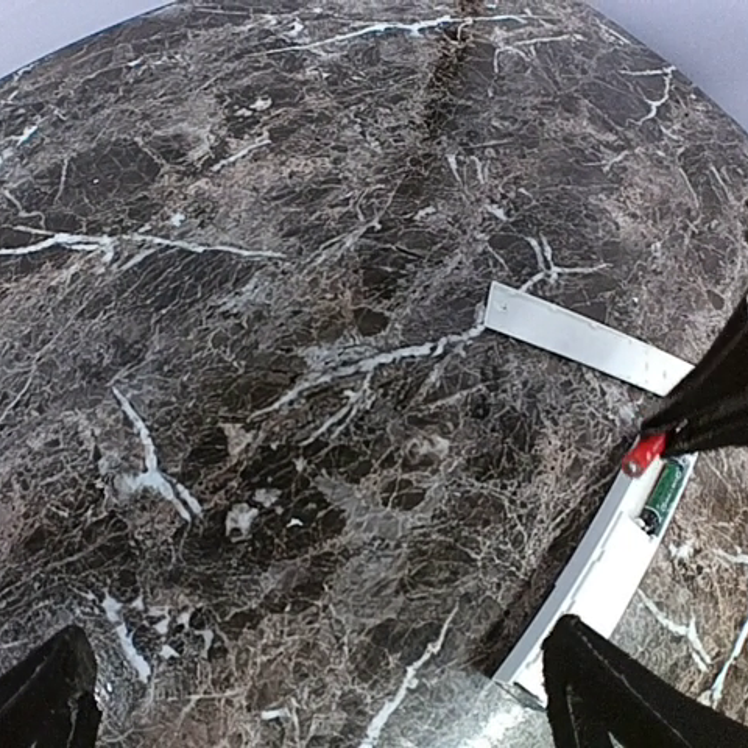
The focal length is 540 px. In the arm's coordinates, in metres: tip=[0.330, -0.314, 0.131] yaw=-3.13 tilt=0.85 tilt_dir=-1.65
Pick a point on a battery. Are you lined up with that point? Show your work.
Battery: pixel (670, 483)
Going straight down, the gripper lands at: (291, 632)
Gap right in the image ≈ 0.178 m
Gap up in the image ≈ 0.050 m
Image right, in the arm's axes = (cos(yaw), sin(yaw)) = (cos(-3.13), sin(-3.13)) = (-1.000, -0.012)
Image up, in the arm's axes = (-sin(yaw), cos(yaw)) = (0.012, -1.000)
Move = gap right * image right + gap up * image up = 0.178 * (-1.000, -0.012) + 0.050 * (0.012, -1.000) = (-0.177, -0.052) m
Goal = tip + move = (0.330, -0.314) + (-0.177, -0.052) = (0.153, -0.366) m
Length of the move = sqrt((-0.177)^2 + (-0.052)^2) = 0.184 m
Lined up (within 0.02 m)? 0.184 >= 0.02, so no
